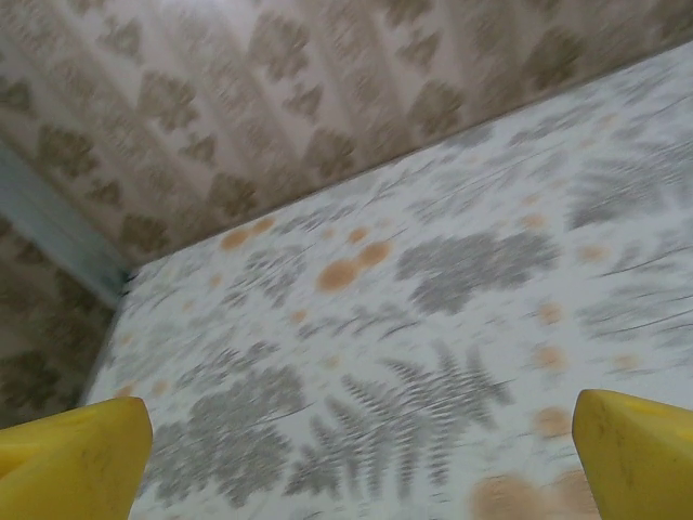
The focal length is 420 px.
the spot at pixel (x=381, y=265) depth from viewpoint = 389 millimeters
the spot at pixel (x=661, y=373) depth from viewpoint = 239 millimeters
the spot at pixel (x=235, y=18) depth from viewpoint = 429 millimeters
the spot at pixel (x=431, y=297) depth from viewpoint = 342 millimeters
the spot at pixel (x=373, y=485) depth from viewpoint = 257 millimeters
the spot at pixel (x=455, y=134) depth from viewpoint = 530 millimeters
